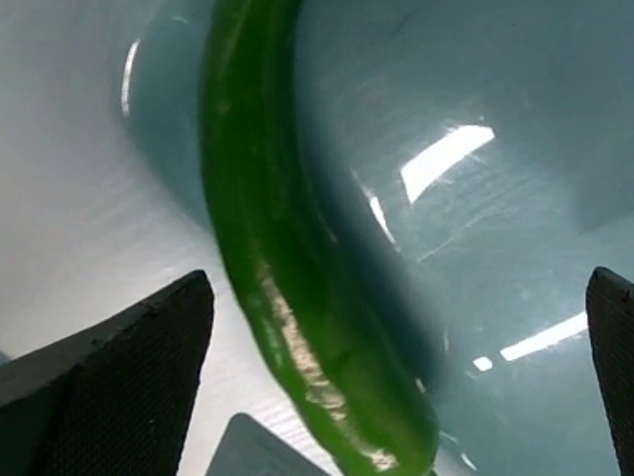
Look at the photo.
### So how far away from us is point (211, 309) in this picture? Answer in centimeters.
15.3 centimeters.

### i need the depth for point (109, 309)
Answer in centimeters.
About 20.8 centimeters from the camera.

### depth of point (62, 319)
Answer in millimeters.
That's 214 millimeters.

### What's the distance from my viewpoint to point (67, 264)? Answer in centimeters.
It's 19.8 centimeters away.

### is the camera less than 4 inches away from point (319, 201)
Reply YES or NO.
NO.

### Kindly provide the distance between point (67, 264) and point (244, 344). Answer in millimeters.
Straight line: 56 millimeters.

